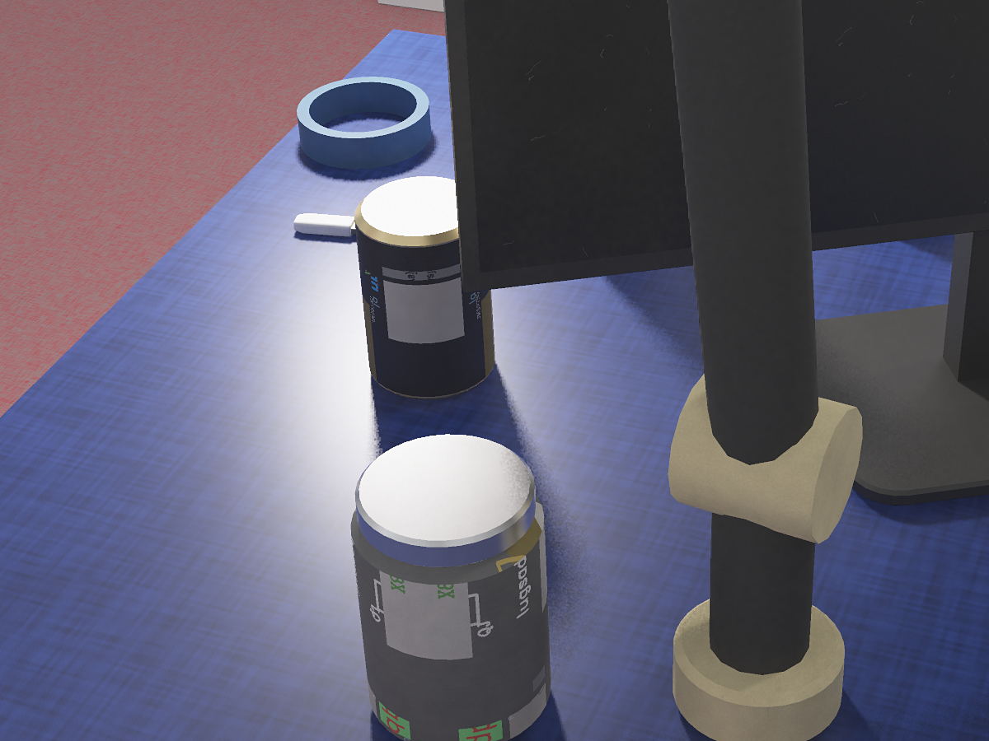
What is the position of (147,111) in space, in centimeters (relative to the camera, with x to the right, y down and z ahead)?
(-49.9, -37.3, 288.5)

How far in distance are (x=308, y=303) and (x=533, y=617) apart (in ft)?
1.321

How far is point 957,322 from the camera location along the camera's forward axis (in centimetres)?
111.6

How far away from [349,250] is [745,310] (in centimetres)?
55.8

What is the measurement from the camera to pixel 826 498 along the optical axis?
0.843 meters

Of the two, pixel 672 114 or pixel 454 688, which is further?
pixel 672 114

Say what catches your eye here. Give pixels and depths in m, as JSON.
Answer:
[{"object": "jar", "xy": [452, 589], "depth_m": 0.860}]

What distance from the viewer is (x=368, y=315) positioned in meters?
1.139

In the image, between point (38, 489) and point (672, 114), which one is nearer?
point (672, 114)

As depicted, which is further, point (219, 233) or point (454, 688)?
point (219, 233)

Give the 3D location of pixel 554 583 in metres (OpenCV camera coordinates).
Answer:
(0.030, 0.108, 1.017)

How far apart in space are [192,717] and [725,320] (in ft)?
1.122

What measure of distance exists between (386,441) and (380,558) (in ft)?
0.844

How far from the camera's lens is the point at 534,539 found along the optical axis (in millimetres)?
878

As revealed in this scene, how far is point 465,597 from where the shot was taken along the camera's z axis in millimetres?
863

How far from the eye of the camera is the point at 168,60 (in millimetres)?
3019

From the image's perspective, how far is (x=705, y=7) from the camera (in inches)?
26.59

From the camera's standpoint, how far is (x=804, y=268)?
2.524ft
